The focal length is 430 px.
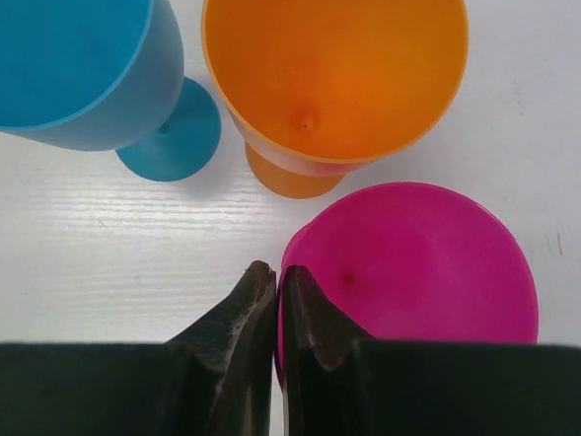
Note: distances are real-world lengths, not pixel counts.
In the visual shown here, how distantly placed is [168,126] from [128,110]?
0.148 meters

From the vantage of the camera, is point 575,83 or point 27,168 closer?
point 27,168

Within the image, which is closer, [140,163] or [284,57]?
[284,57]

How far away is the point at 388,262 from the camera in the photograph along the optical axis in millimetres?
158

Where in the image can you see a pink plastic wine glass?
(424, 263)

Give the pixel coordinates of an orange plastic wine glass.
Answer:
(334, 77)

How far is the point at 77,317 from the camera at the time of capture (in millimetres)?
286

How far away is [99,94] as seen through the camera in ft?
0.710

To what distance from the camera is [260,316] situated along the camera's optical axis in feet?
0.319

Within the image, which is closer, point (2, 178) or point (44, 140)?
point (44, 140)

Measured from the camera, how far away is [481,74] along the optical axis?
0.305m

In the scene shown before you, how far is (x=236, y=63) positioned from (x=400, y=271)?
0.328 feet

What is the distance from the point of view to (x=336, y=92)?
8.47 inches

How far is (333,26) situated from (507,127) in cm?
18.3

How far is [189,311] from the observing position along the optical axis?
0.289 m

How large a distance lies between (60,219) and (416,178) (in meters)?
0.248

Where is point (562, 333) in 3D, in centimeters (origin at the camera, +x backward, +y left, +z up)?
(-30.0, -19.3, -8.2)

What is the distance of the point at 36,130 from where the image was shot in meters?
0.127

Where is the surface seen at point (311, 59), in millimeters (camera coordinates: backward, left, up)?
(-203, -10, 75)
